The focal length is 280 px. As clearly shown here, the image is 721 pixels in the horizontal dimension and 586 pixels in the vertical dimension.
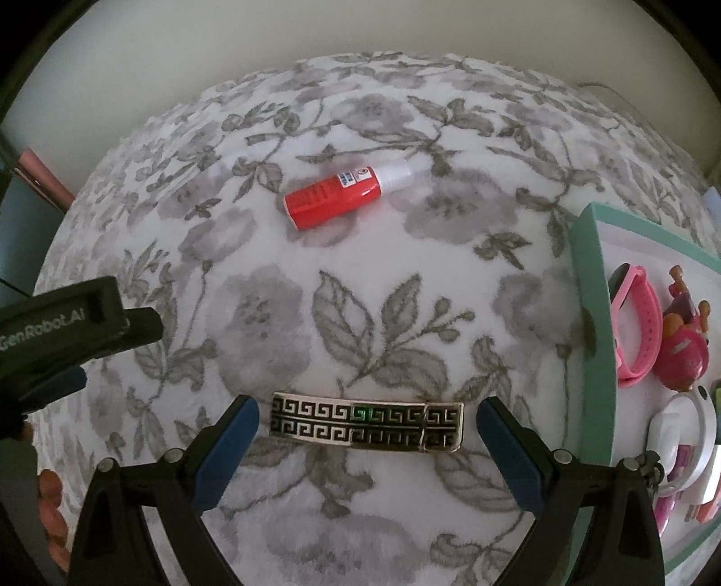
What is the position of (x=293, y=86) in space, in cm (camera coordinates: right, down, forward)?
(-8.4, -27.1, 23.4)

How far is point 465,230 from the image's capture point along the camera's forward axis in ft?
0.461

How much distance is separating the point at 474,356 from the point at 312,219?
0.109m

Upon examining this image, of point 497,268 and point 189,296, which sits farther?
point 189,296

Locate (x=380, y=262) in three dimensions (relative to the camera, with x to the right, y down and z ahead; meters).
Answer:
(0.008, -0.029, 0.142)

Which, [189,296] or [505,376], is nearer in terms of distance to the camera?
[505,376]

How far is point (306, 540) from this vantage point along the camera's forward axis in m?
0.102

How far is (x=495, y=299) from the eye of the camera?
5.00 inches

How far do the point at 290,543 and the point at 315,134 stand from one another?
0.904ft

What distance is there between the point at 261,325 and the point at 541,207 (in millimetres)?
182

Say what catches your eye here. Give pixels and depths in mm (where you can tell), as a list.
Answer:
- pink watch [638,334]
- green tray [593,325]: 102 mm
- red bottle [334,196]: 139 mm
- metal clasp [367,422]: 104 mm

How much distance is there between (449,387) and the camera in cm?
11.8

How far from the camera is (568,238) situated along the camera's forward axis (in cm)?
13.0

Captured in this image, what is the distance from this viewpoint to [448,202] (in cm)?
14.8

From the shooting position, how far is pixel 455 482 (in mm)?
104

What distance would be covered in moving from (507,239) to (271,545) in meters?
0.209

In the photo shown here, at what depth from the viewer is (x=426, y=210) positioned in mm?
148

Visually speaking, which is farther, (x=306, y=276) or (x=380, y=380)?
(x=306, y=276)
